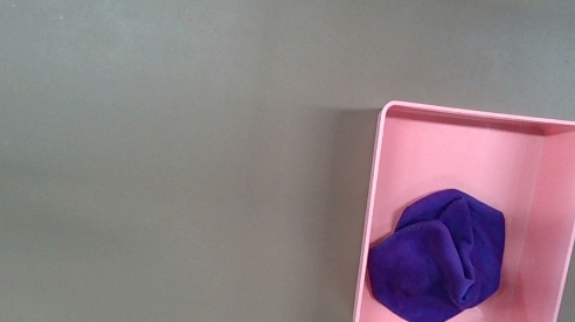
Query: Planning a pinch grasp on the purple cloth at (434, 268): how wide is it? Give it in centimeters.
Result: about 19.0 cm
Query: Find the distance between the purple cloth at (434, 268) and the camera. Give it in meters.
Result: about 0.586 m
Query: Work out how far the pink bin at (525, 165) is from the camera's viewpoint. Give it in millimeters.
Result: about 594 mm
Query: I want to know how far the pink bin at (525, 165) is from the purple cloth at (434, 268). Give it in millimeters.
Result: about 183 mm
